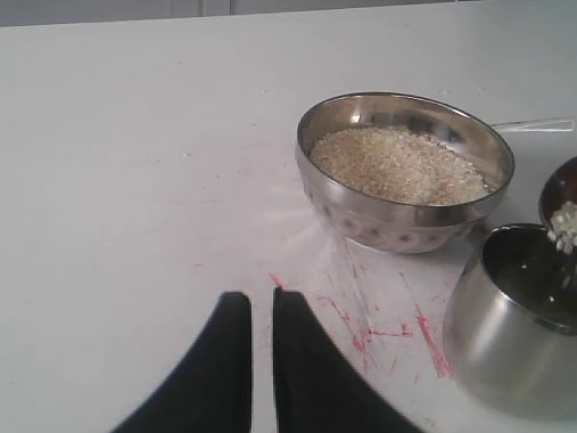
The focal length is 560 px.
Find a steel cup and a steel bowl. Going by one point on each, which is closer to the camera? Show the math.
Steel cup: at (522, 327), depth ≈ 28.7 cm
Steel bowl: at (403, 209), depth ≈ 36.6 cm
Depths: 28.7 < 36.6
Closer: steel cup
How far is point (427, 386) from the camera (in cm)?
33.6
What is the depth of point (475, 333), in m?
0.314
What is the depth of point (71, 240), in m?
0.423
